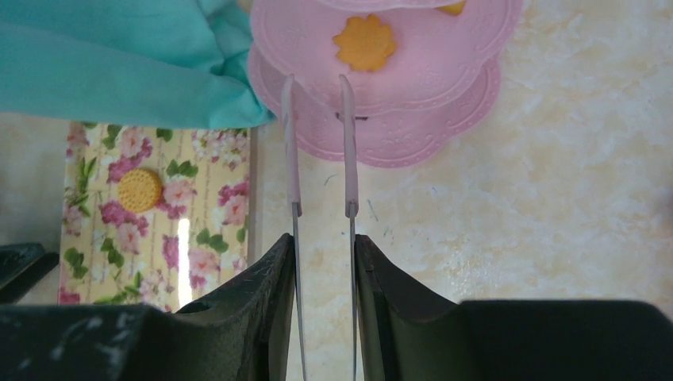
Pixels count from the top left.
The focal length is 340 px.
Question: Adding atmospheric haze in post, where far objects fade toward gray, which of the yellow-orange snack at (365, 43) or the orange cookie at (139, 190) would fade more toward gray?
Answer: the orange cookie

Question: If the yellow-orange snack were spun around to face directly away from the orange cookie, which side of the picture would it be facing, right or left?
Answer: right

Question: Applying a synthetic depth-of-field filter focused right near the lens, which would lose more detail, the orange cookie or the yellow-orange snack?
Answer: the orange cookie

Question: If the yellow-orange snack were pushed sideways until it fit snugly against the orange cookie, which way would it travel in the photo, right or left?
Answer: left

